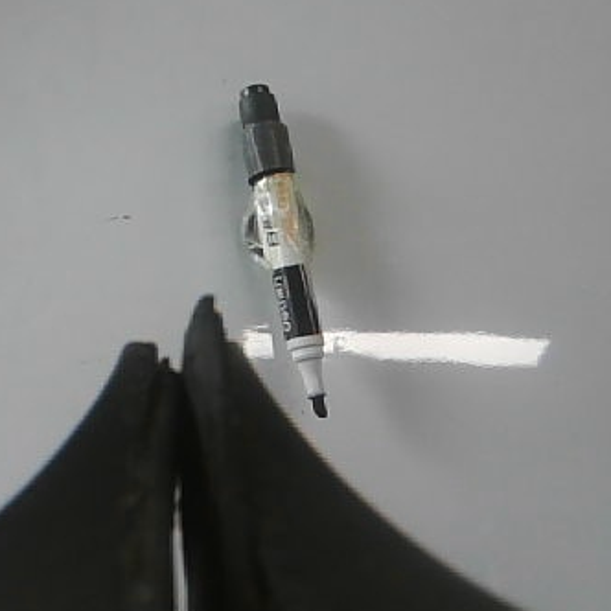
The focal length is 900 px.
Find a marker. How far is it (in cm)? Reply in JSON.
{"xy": [280, 212], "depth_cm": 36.2}
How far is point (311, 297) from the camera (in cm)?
35.5
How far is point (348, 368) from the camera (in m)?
0.373
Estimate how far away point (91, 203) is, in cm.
38.8
